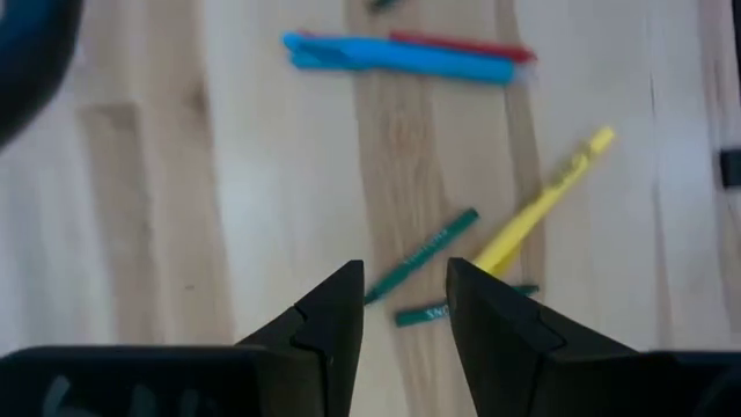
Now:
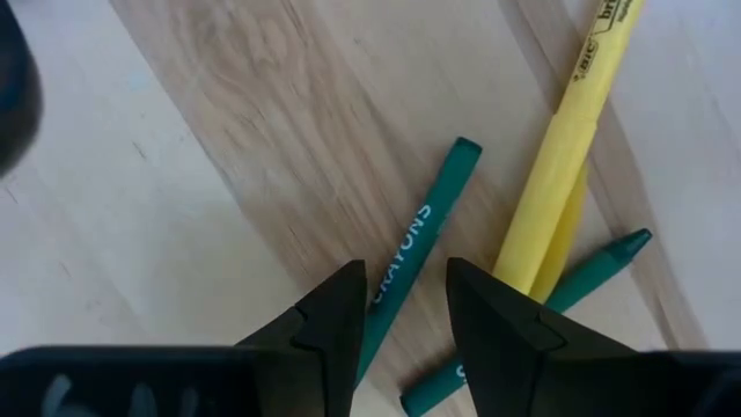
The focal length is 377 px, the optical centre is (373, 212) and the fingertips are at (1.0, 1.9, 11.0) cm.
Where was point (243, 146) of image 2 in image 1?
[380, 178]
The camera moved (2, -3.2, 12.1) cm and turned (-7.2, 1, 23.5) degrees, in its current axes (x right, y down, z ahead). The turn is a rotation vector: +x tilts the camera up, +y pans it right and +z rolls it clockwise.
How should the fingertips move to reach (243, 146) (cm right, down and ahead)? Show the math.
Match in image 1: (380, 178)
Lens distortion: small
With the camera's turn undone = (380, 178) rotated by (7.2, -1, -23.5) degrees = (350, 132)
Shift in x = 350 - 243 = 107 px
Pixels from centre = 350 - 373 = -23 px
Depth = (focal length × move right - pixels from centre × move ahead) / shift = (377 × 2 - (-23) × 12.1) / 107 = (754 - (-278.3)) / 107 = 1032.3 / 107 = 9.6 cm
Right of the camera = (x - centre x) × depth / focal length = (243 - 373) × 9.6 / 377 = -3.3 cm
Down from the camera = (y - centre y) × depth / focal length = (146 - 212) × 9.6 / 377 = -1.7 cm
Offset = (right, down, depth) - fingertips = (-3.3, -1.7, 9.6) - (1.0, 1.9, 11.0) = (-4.3, -3.6, -1.4) cm
Between the fingers? no
